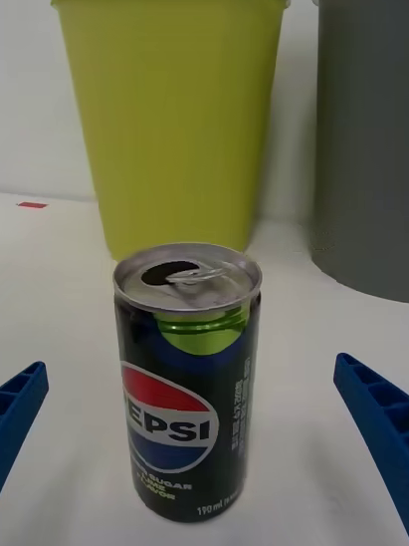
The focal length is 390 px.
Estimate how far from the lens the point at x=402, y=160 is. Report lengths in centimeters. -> 27.7
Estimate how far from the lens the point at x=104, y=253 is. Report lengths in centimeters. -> 40.8
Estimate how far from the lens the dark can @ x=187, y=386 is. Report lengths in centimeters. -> 12.9
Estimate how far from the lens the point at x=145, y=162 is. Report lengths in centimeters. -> 32.1
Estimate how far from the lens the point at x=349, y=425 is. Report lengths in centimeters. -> 20.8
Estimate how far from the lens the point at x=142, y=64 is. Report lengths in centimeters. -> 27.9
